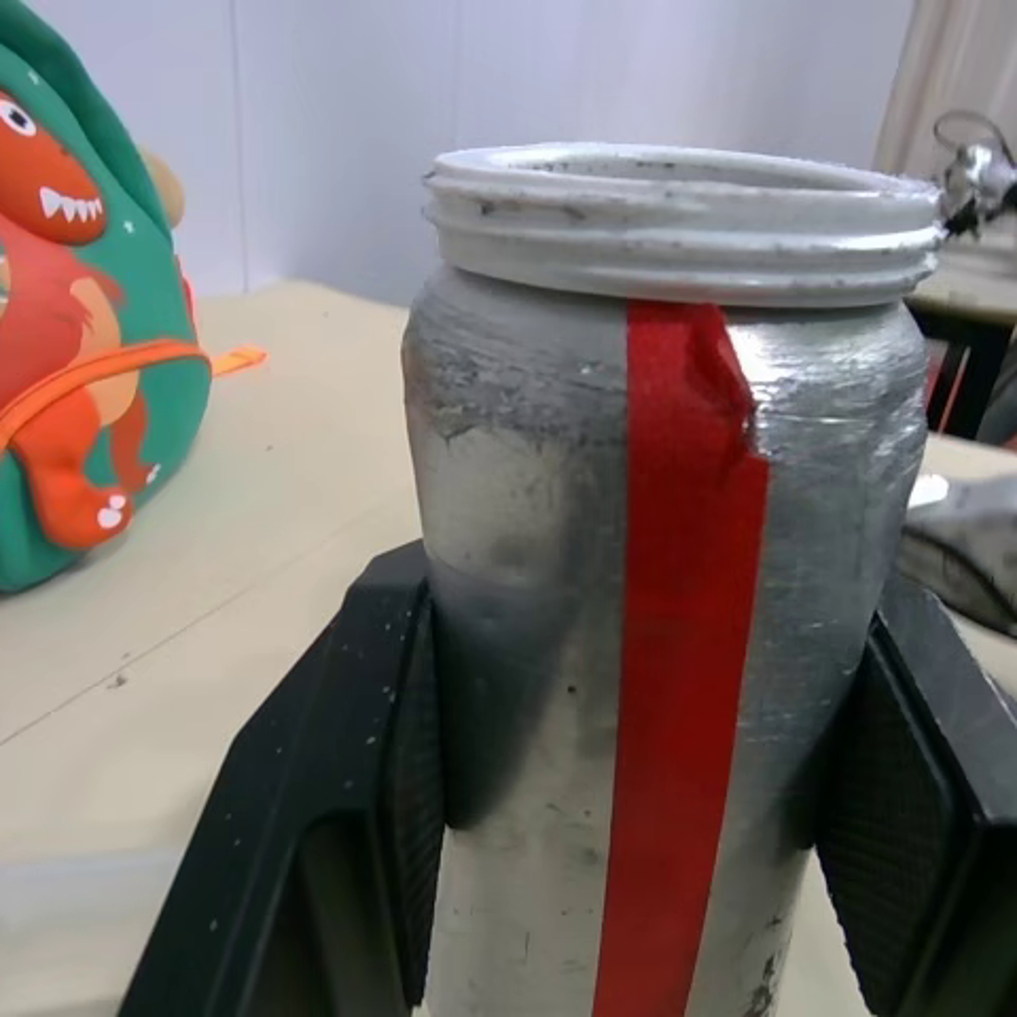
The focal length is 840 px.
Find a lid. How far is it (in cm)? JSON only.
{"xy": [613, 221], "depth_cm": 5.7}
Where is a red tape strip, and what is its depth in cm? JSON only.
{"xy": [698, 482], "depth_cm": 5.9}
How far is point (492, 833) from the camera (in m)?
0.078
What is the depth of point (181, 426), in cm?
40.4
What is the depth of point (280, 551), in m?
0.419
